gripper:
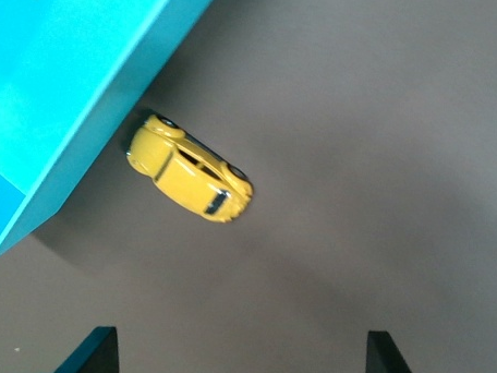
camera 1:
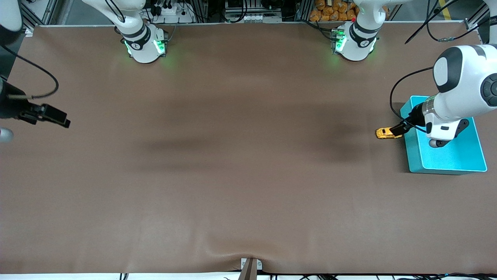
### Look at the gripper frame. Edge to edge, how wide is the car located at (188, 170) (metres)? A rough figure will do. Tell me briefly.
0.05 meters, roughly.

